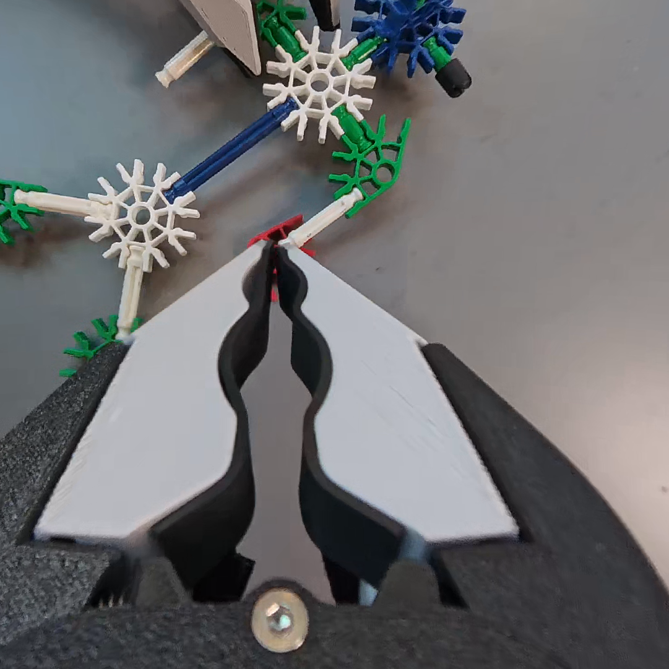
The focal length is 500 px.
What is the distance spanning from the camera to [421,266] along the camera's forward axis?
186mm

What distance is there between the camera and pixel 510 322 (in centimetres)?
18.8

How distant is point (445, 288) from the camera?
186 millimetres

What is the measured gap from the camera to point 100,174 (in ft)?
0.570

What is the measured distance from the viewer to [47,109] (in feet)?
0.566

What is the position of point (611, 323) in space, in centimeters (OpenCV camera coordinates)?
(9.8, -0.6, 19.2)

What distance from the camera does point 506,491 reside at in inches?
2.93

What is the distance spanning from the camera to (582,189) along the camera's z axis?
0.193m

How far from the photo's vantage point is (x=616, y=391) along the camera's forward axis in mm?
191

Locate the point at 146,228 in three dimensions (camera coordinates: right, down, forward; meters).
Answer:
(-0.065, -0.037, 0.163)

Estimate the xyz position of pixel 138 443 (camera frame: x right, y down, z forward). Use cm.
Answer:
(-3.0, 1.6, 7.5)

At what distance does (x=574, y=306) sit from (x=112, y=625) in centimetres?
18.1

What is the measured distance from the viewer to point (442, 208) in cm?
18.7
